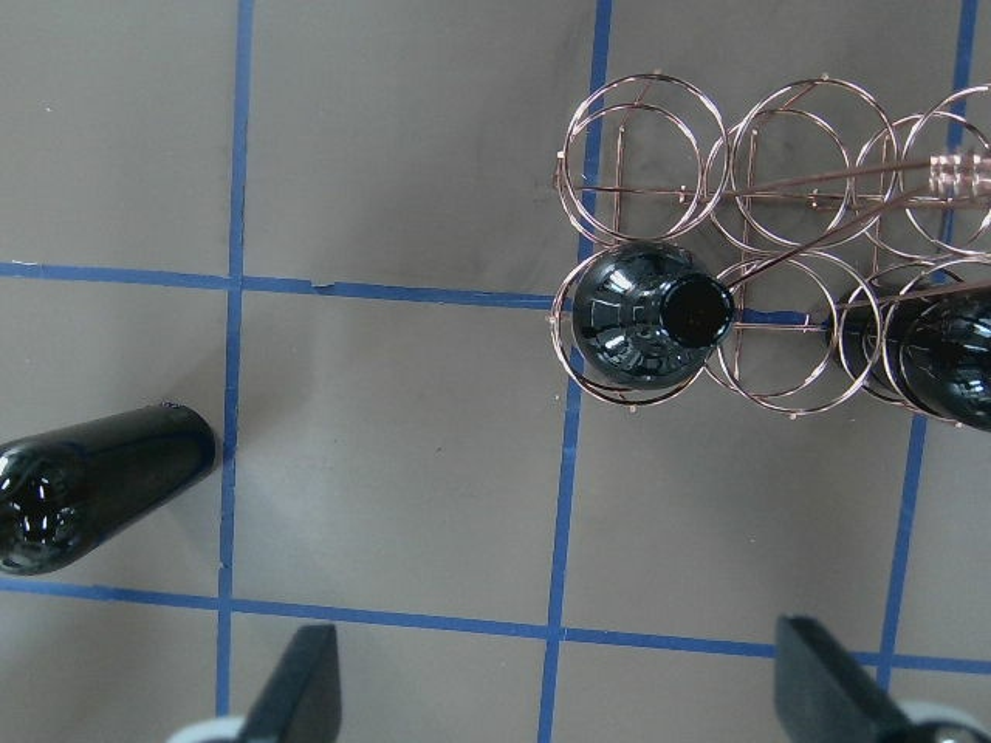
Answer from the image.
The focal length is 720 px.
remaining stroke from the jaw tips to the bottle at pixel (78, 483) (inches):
8.1
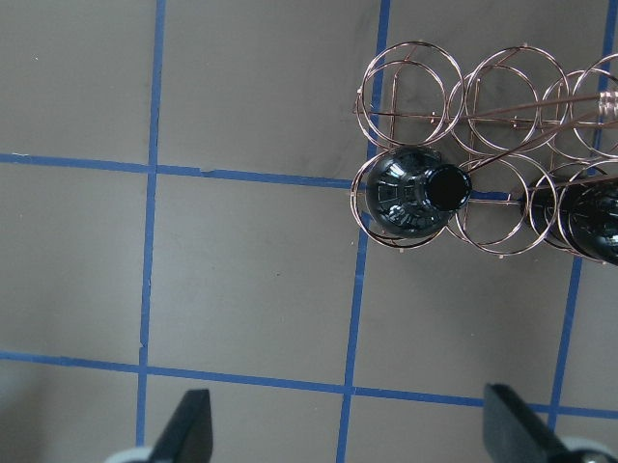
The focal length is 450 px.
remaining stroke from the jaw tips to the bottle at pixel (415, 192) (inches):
4.4
